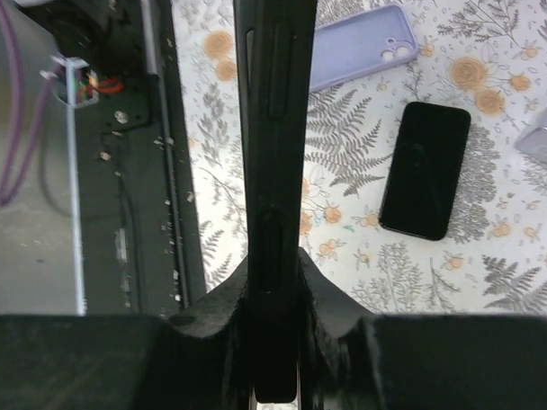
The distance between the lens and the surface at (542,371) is 3 cm.
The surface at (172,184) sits 43 cm from the camera.
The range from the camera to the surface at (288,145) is 8 cm.
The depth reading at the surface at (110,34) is 40 cm.
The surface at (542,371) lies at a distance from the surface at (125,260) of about 44 cm.
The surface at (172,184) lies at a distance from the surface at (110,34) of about 18 cm.
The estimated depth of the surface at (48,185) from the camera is 46 cm.
